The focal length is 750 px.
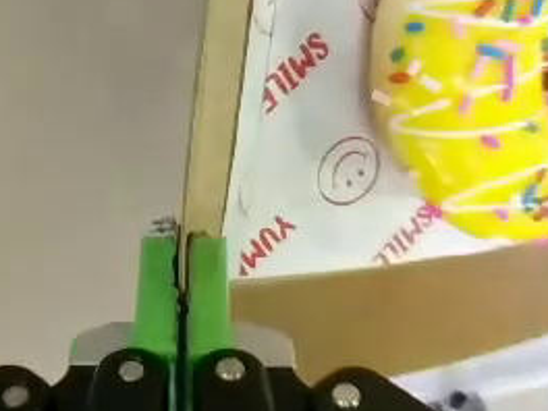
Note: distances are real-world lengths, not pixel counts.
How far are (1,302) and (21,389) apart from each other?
0.444 m

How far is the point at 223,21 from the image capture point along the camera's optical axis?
0.139 metres

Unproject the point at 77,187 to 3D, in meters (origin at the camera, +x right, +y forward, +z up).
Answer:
(-0.127, 0.479, 0.010)

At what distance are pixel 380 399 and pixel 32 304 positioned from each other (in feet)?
1.494

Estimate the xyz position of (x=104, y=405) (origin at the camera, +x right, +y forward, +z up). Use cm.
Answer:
(-2.2, 9.7, -2.7)

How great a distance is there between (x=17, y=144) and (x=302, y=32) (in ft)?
1.128

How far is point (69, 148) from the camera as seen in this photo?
1.525 ft

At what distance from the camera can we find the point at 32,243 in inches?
19.41

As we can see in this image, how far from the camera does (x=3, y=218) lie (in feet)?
1.578

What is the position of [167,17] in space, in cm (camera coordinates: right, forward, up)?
(-6.3, 43.5, 11.2)

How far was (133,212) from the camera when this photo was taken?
0.494m

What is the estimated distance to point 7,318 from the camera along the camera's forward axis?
52.0cm

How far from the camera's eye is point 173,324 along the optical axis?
4.85 inches

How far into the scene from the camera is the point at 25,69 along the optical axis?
1.426ft

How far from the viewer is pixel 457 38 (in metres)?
0.148
